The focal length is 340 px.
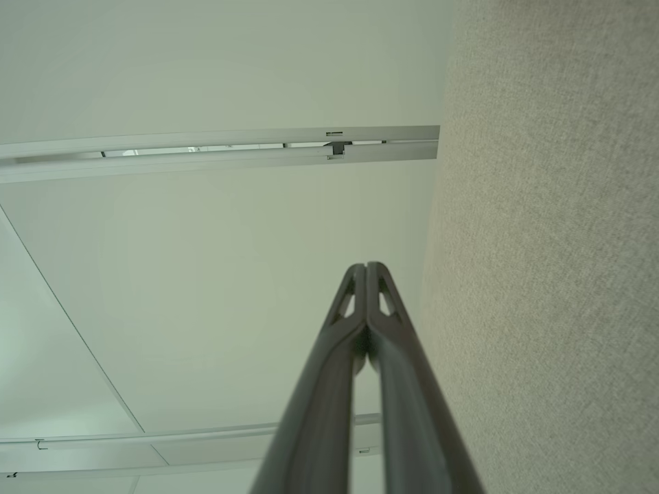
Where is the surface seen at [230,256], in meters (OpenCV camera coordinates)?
(-0.251, 0.025, 0.881)

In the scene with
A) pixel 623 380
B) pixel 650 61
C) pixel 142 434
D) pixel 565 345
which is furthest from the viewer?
pixel 142 434

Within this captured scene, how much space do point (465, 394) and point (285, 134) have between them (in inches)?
23.52

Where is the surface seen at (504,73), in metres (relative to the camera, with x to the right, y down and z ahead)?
(0.120, -0.120, 0.222)

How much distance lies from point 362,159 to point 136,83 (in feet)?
1.553

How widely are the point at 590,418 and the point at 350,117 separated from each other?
0.654 m

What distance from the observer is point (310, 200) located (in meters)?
0.798

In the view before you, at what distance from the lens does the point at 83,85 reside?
682mm

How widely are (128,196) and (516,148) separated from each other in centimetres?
82.4

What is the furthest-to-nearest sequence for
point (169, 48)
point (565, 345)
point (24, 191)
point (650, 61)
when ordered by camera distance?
point (24, 191) > point (169, 48) > point (565, 345) > point (650, 61)

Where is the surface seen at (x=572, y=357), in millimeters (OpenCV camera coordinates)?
(130, 59, 170)

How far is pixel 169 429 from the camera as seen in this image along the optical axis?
1256 millimetres

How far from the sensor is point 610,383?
0.483ft

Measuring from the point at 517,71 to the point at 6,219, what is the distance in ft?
3.517

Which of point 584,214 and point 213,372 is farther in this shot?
point 213,372

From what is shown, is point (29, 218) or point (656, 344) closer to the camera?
point (656, 344)

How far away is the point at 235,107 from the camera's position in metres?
0.697

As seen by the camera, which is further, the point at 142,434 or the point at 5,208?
the point at 142,434

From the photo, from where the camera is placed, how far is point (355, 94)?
67.6 cm

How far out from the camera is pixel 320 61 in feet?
2.118

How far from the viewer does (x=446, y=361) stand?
374 millimetres

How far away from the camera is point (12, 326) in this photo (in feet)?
3.227

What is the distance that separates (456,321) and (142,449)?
143.1cm
